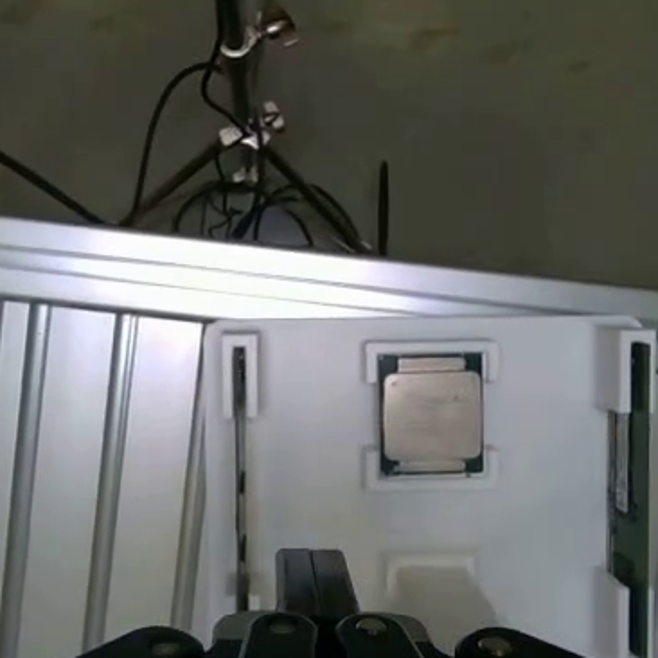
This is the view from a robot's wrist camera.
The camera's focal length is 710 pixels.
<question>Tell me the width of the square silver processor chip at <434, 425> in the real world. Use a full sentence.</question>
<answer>The real-world width of the square silver processor chip at <434, 425> is close to 41 millimeters.</answer>
